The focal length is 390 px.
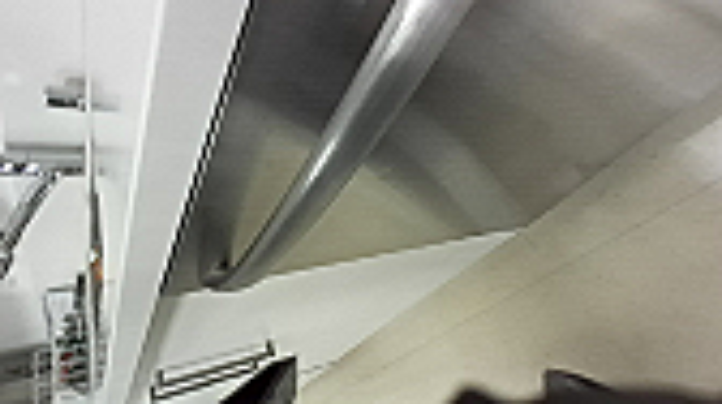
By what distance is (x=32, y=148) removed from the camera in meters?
1.02

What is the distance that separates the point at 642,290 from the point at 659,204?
17.3 cm

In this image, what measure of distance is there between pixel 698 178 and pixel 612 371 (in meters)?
0.42

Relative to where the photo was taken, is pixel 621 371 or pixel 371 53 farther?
pixel 621 371

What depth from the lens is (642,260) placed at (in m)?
0.76

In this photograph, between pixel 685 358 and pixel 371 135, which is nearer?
pixel 371 135

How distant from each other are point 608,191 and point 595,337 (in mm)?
316

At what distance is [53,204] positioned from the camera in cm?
114.3

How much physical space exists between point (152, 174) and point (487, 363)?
1.04 meters

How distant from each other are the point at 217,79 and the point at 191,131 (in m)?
0.04

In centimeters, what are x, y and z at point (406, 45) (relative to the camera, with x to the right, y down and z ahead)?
(1.9, -6.6, 16.2)

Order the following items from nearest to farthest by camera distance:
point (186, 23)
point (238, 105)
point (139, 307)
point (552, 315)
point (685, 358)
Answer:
point (186, 23), point (238, 105), point (139, 307), point (685, 358), point (552, 315)

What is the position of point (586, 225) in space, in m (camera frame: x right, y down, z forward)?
(0.487, 0.051, 0.833)

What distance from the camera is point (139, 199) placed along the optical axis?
0.26 m

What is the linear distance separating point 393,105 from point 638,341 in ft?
2.83

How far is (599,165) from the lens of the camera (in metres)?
0.68

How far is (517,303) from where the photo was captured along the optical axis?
0.97 metres

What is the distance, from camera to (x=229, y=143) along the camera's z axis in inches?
9.71

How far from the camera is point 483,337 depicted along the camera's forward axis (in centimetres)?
105.6

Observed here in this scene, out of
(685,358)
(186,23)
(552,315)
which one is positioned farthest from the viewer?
(552,315)

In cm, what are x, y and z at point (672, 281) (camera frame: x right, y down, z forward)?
(58.7, 15.0, 72.8)

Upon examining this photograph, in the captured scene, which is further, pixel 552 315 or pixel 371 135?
pixel 552 315

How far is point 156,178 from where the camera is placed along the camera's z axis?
0.803ft
